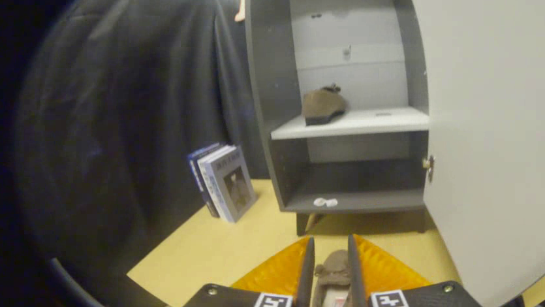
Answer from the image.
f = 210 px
Q1. Not the pixel distance, the real one: how far is pixel (280, 76) from pixel (475, 168)?
a. 46.6 cm
b. 18.2 cm
c. 74.6 cm
d. 29.1 cm
A1. a

Q2. in the picture how much farther away pixel (185, 65) is than pixel (193, 269)
a. 36.0 cm
b. 64.7 cm
A2. a

Q3. Depth estimate for pixel (280, 76), please.
a. 50.0 cm
b. 24.3 cm
A3. a

Q4. Which object lies further away from the lens, pixel (235, 233) or pixel (177, 101)?
a. pixel (177, 101)
b. pixel (235, 233)
A4. a

Q5. Tell me the distance from the viewpoint to pixel (336, 32).
a. 26.4 cm
b. 114.5 cm
c. 55.0 cm
A5. c

Q6. Camera-to-pixel (475, 168) range?
a. 8.4 cm
b. 16.9 cm
c. 34.3 cm
A6. b

Q7. For the log: distance between pixel (235, 233) and pixel (185, 65)?
a. 162.4 cm
b. 57.6 cm
c. 115.0 cm
d. 81.4 cm
A7. d

